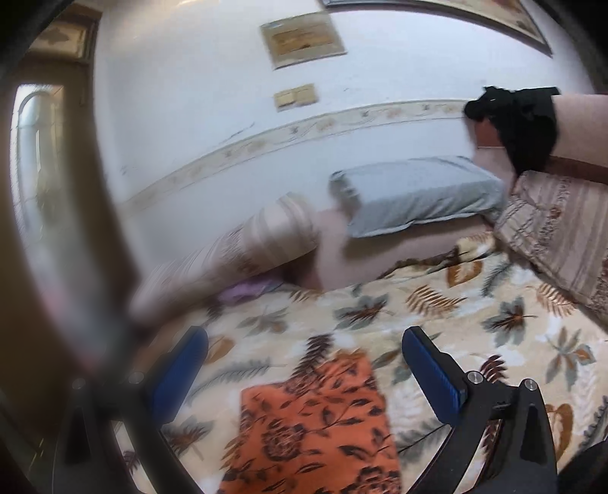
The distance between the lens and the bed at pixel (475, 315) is 42 cm.
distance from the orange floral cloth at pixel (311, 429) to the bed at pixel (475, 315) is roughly 42 cm
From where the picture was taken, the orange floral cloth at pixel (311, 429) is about 27 cm away.
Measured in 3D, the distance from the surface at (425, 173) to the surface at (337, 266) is 43 cm.
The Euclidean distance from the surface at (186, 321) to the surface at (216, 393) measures 37 cm.
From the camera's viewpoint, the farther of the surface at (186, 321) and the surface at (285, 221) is the surface at (186, 321).
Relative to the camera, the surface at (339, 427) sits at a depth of 26 cm.
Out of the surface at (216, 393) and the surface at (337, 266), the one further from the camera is the surface at (337, 266).
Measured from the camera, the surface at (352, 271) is 71 cm away.
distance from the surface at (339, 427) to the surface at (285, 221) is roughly 48 cm
